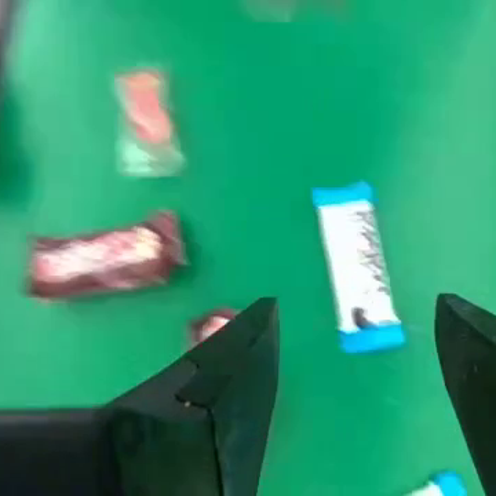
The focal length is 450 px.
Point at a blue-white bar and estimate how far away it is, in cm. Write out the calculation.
Location: (357, 269)
Edge pixels: (344, 188), (374, 351)
Size in pixels = sqrt((374 - 344)**2 + (351 - 188)**2) = 166 px
Real size ~ 9.7 cm
Distance = focal length * real size / size in pixels = 450 * 9.7 / 166 = 26.3 cm
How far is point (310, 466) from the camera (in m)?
0.25
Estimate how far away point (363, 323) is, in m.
0.25
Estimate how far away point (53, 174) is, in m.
0.29
